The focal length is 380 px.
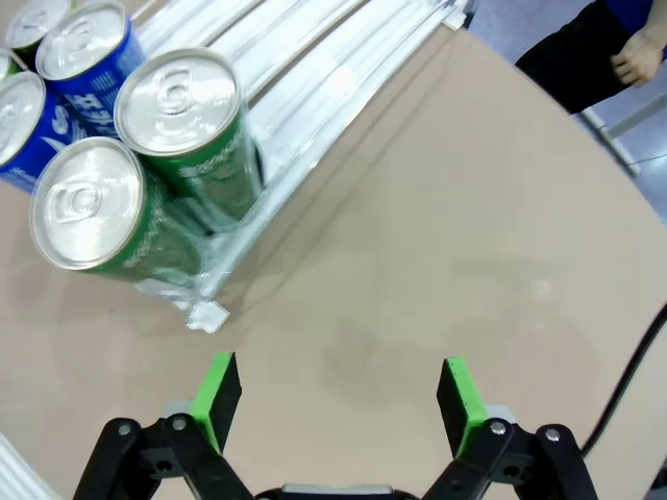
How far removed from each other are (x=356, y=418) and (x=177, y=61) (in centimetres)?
24.4

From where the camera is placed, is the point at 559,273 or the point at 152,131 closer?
the point at 152,131

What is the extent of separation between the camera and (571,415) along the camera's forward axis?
269 mm

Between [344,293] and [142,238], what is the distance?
0.160 metres

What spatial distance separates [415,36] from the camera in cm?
30.3

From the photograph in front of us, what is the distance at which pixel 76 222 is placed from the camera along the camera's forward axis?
0.386 ft

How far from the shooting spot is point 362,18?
0.301 meters

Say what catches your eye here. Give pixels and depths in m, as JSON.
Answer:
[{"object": "green cans", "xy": [189, 125], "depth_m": 0.127}]

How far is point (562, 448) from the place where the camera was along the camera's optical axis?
3.06 inches

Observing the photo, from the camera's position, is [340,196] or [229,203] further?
[340,196]

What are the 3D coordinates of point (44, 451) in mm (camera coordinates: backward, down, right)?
(-219, 164, -245)

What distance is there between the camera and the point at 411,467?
0.250m

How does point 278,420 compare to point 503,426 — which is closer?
point 503,426

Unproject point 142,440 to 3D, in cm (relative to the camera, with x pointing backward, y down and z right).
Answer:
(-8.7, 5.1, -5.3)

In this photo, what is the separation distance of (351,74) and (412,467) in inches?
12.52

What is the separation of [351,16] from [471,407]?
0.337m

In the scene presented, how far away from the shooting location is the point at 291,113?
0.276 m

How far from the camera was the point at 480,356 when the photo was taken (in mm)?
268
